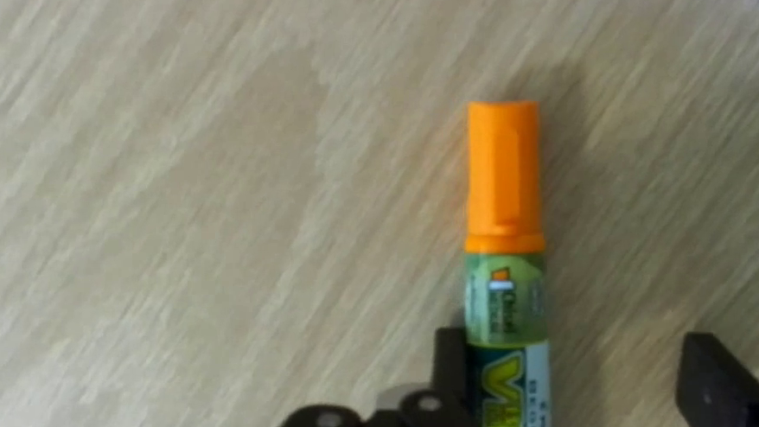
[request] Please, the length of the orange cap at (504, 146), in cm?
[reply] 3.6 cm or so.
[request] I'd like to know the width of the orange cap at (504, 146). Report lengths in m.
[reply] I'd say 0.017 m.
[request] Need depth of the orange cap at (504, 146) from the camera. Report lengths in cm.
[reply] Close to 15.4 cm.
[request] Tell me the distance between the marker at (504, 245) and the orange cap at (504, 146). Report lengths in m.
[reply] roughly 0.024 m
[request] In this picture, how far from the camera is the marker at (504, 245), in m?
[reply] About 0.156 m from the camera.
